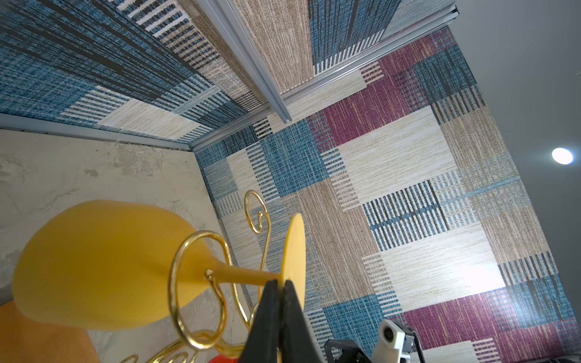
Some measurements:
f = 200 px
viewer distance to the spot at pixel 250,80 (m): 0.560
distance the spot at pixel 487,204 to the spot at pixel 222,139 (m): 0.893
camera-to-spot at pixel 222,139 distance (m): 0.795
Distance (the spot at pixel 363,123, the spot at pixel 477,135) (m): 0.325
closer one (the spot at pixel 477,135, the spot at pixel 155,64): spot at pixel 155,64
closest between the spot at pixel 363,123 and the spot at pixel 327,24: spot at pixel 327,24
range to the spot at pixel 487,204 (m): 0.608
